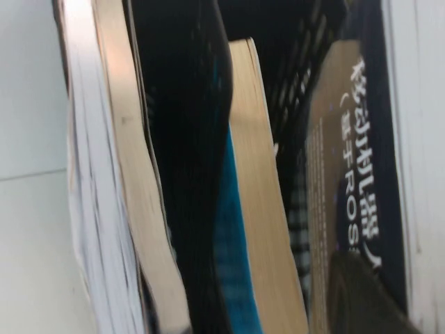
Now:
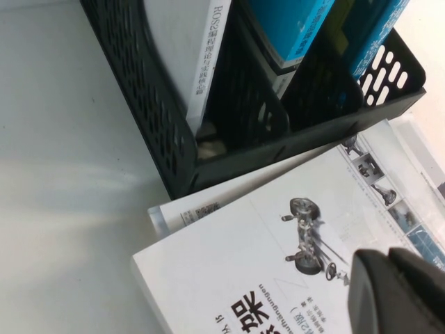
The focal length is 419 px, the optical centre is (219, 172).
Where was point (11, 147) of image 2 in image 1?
out of view
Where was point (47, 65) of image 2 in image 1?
[37, 230]
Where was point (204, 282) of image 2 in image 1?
out of view
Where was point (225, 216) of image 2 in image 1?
out of view
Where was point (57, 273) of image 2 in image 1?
out of view
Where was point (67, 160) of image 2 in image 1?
out of view
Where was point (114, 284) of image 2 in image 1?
out of view
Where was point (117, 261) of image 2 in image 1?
out of view
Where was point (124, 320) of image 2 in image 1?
out of view
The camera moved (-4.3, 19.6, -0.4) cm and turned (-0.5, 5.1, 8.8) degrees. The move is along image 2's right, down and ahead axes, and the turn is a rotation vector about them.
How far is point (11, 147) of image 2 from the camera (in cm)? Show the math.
In image 1: out of view, so can't triangulate
Depth by eye ≈ 37.5 cm
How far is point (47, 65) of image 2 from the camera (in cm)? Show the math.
In image 1: (37, 230)
Lens distortion: small
Corrected for the turn = (37, 230) rotated by (0.5, -5.1, -8.8) degrees = (3, 260)
Shift in y = 260 − 65 = 195 px
Pixels from centre = 260 − 172 = 88 px
Depth = (focal length × move down − pixels from centre × move ahead) / shift = (419 × 19.6 − 88 × (-0.4)) / 195 = (8212.4 − (-35.2)) / 195 = 8247.6 / 195 = 42.3 cm
